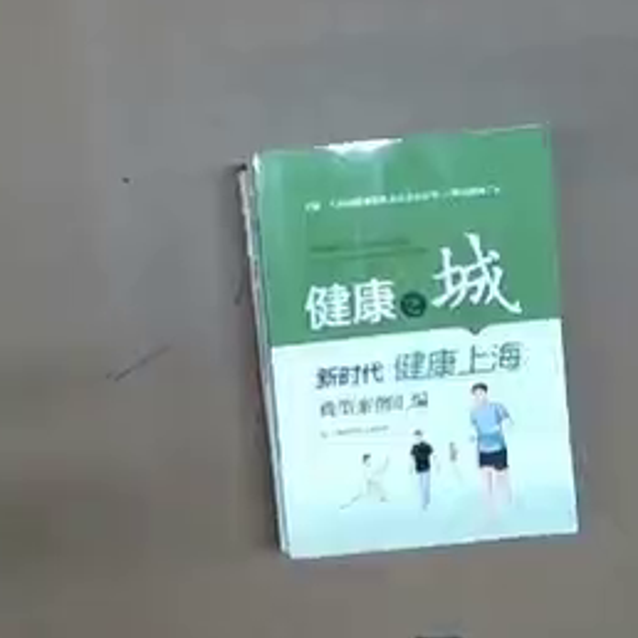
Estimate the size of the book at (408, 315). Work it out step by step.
Actual size ≈ 23.9 cm
Endpoints: (392, 138), (429, 545)
Size in pixels = √((429 - 392)² + (545 - 138)²) = 409 px
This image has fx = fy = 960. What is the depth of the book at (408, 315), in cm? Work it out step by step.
Depth = focal length · actual size / size in pixels = 960 · 23.9 / 409 = 56.1 cm
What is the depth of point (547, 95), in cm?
59.3
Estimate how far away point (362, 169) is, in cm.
54.9
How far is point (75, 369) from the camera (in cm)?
59.5
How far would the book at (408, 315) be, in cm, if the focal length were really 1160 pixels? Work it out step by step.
Depth = focal length · actual size / size in pixels = 1160 · 23.9 / 409 = 67.8 cm
